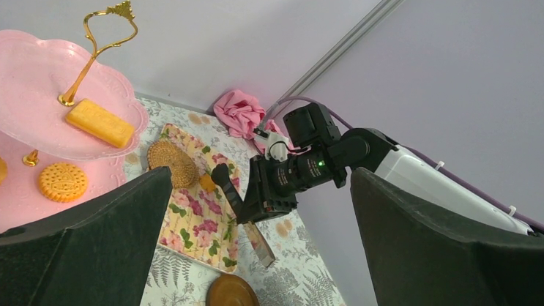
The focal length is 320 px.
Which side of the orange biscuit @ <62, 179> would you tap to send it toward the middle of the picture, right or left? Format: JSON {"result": "left"}
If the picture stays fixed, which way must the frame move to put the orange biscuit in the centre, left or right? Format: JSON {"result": "left"}
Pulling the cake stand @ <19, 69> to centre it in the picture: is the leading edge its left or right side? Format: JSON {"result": "right"}
